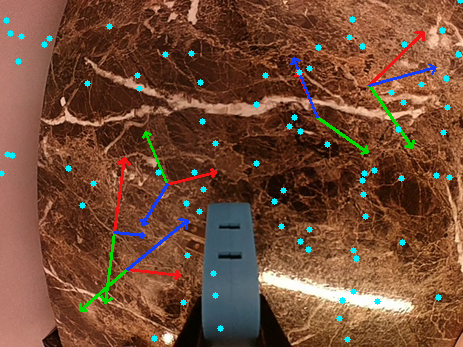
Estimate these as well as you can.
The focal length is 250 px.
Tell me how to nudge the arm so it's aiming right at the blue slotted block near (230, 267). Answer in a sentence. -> Correction is 0.1 cm left and 2.6 cm up.
